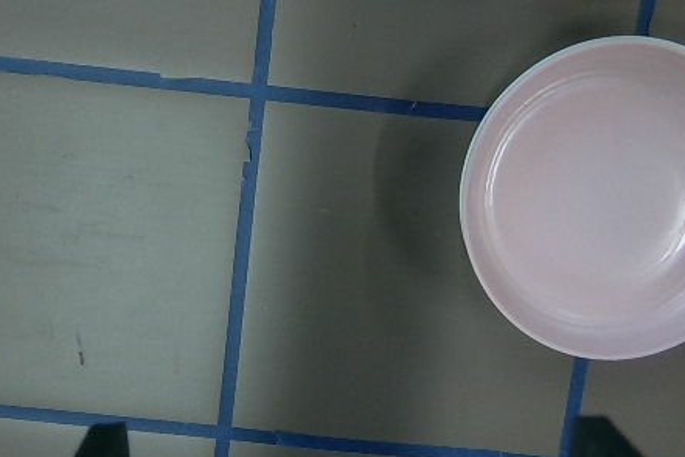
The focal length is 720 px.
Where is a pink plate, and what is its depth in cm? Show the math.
Location: (617, 185)
Opposite edges: (618, 38), (618, 358)
Apparent size = 358 - 38 = 320 px
Real size ≈ 20.6 cm
Depth = focal length * real size / apparent size = 720 * 20.6 / 320 = 46.4 cm
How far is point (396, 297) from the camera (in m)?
0.50
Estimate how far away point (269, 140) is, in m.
0.48
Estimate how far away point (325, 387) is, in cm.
50.5
